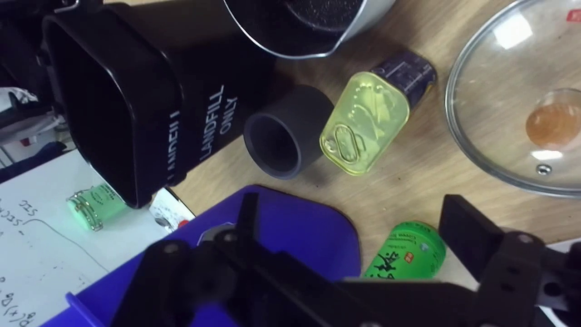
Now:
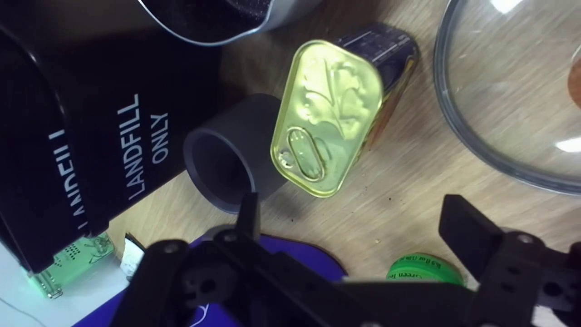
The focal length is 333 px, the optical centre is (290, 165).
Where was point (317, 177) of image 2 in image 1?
[352, 161]
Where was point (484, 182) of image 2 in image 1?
[471, 174]
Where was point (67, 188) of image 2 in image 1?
[169, 150]
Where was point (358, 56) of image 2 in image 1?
[395, 87]
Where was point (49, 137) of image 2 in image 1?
[170, 116]
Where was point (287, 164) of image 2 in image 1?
[330, 149]
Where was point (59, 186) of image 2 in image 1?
[165, 149]
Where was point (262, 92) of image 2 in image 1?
[307, 84]
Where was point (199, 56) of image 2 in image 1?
[263, 52]
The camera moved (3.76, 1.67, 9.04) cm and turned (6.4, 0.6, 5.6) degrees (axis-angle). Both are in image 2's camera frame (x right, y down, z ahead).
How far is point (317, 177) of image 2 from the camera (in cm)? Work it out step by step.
In image 1: (352, 161)
Lens distortion: small
Corrected for the turn = (352, 161) rotated by (-6.4, -0.6, -5.6) degrees = (350, 192)
Shift in x = 350 − 317 = 33 px
Pixels from centre = 350 − 290 = 60 px
Depth = (focal length × move right − pixels from centre × move ahead) / shift = (333 × 3.76 − 60 × 9.04) / 33 = (1252.08 − 542.4) / 33 = 709.68 / 33 = 21.5 cm
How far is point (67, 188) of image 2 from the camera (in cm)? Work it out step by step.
In image 1: (169, 150)
Lens distortion: small
Corrected for the turn = (169, 150) rotated by (-6.4, -0.6, -5.6) degrees = (166, 199)
Shift in x = 166 − 67 = 99 px
Pixels from centre = 166 − 290 = -124 px
Depth = (focal length × move right − pixels from centre × move ahead) / shift = (333 × 3.76 − (-124) × 9.04) / 99 = (1252.08 − (-1120.96)) / 99 = 2373.04 / 99 = 24.0 cm
